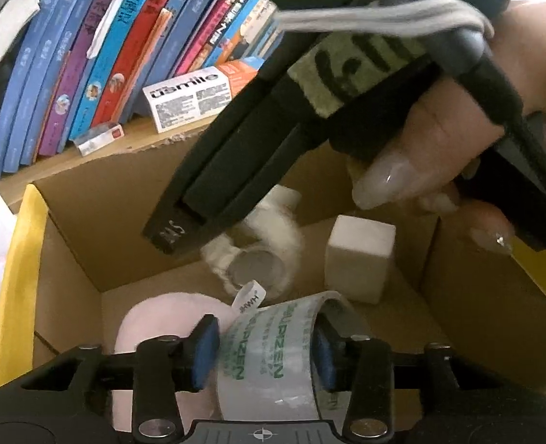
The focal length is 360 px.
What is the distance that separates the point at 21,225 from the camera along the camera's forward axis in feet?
0.532

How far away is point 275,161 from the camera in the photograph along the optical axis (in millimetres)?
81

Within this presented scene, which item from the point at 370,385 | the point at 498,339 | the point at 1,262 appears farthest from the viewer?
the point at 1,262

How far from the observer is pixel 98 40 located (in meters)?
0.314

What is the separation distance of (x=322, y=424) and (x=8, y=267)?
15.9cm

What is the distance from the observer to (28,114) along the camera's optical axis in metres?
0.322

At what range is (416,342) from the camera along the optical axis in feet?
0.697

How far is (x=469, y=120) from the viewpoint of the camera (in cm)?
6.8

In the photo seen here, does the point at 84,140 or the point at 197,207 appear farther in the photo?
the point at 84,140

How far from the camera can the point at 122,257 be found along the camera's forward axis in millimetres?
252

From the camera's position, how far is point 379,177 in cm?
9.1

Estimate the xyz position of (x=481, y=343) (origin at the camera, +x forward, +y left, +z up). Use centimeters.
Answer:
(17.5, -12.0, -6.9)

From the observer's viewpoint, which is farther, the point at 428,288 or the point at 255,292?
the point at 428,288

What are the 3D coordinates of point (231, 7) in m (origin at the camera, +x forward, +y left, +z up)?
(0.361, 0.046, 0.247)

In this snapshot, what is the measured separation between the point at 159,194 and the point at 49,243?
0.262 ft

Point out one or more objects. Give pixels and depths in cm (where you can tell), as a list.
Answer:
- open cardboard box [70,249]: 23.0 cm
- watch [259,249]
- white cube [360,257]: 21.2 cm

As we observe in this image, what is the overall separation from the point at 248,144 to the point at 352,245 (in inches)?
5.75

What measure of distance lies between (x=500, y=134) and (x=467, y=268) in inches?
5.15
